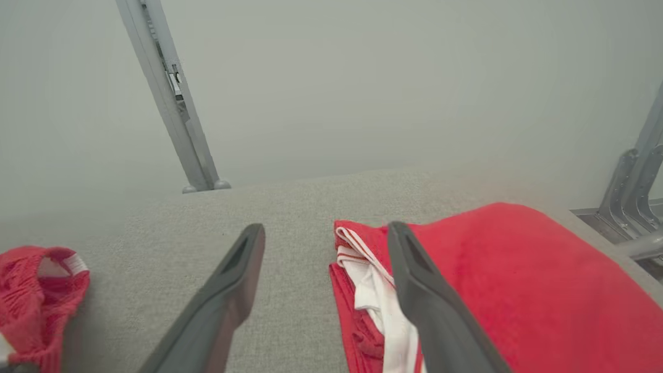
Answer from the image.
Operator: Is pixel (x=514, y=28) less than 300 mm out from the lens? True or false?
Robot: False
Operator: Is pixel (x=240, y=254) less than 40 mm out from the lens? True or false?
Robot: False
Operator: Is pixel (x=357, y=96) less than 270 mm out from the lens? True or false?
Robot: False
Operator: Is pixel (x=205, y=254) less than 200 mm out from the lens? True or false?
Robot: False
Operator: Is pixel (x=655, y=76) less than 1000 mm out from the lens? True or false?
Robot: True
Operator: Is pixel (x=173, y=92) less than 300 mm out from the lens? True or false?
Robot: False
